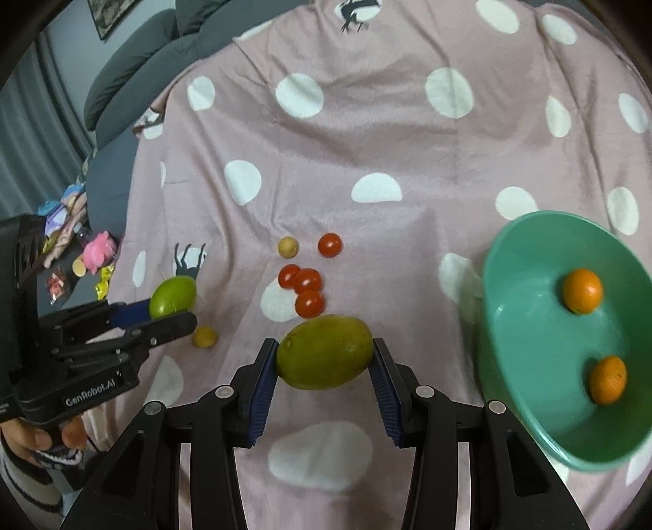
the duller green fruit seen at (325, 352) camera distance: 9.7 centimeters
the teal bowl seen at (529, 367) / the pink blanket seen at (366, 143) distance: 31.7 centimeters
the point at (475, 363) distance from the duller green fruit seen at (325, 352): 11.8 centimeters
